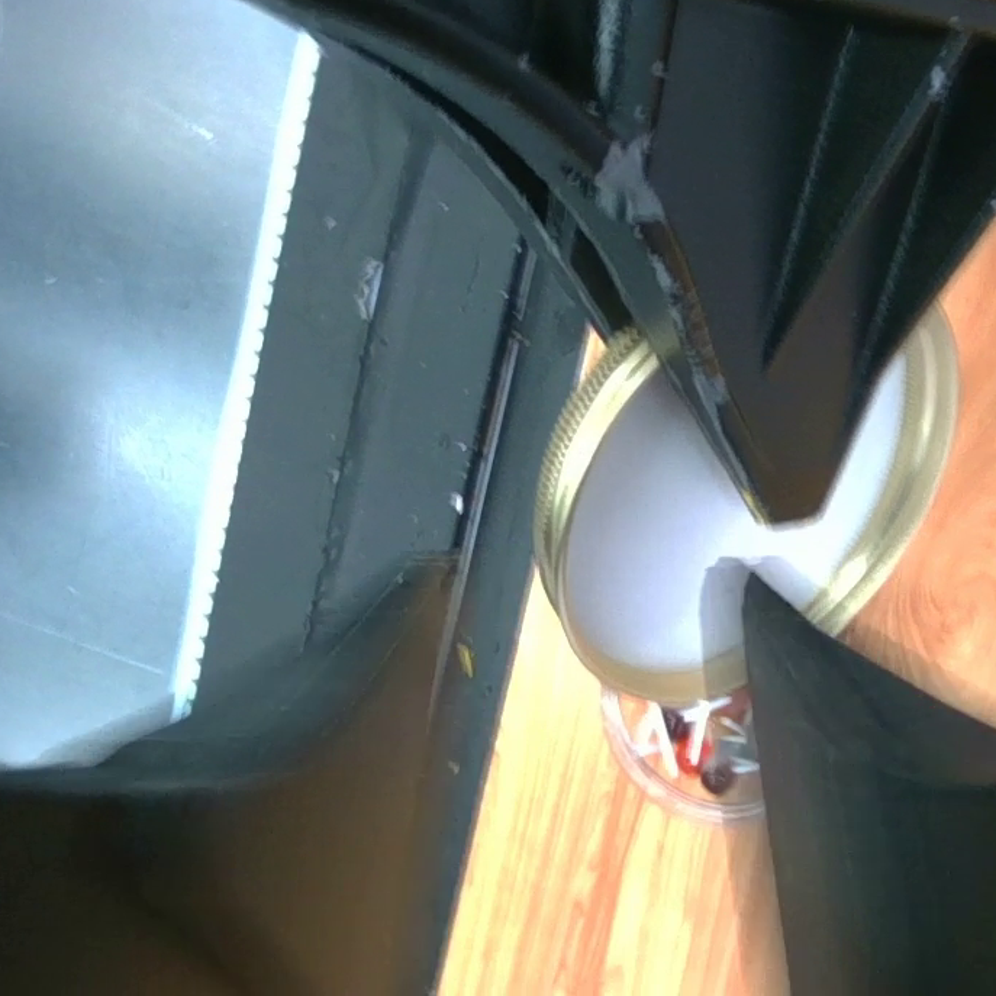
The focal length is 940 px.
Measured from the fingertips, the gold lid is 1.4 inches away.
